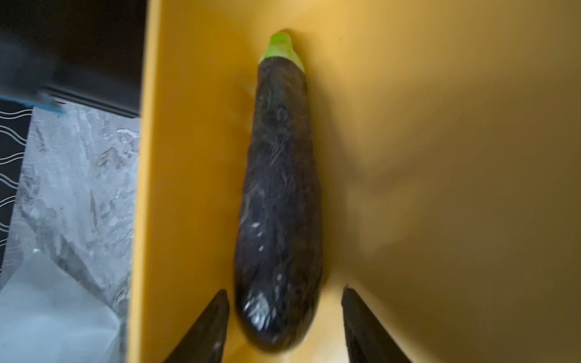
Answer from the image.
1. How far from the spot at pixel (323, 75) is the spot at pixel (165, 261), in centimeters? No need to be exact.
approximately 12 centimeters
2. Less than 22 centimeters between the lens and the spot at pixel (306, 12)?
yes
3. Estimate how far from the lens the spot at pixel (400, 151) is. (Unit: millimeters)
approximately 105 millimeters
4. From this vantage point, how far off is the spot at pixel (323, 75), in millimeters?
approximately 124 millimeters
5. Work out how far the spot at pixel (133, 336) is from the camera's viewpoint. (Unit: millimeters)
approximately 71 millimeters
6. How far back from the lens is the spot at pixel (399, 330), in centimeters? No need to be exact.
approximately 10 centimeters
